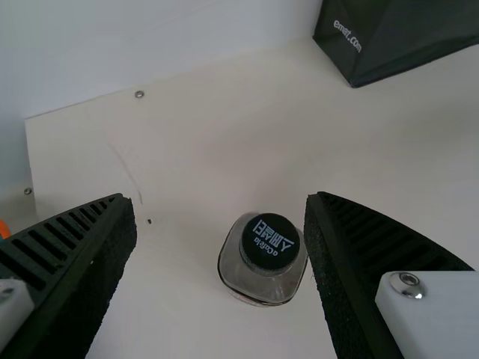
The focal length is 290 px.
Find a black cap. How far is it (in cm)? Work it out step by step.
Position in the image: (270, 242)
Opposite edges: (260, 273), (279, 216)
Size in pixels = sqrt((279 - 260)^2 + (273 - 216)^2) = 60 px
True size ≈ 3.9 cm
Distance from the camera = focal length * true size / size in pixels = 290 * 3.9 / 60 = 18.9 cm
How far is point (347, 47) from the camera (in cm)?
44.5
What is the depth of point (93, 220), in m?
0.10
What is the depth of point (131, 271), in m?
0.34
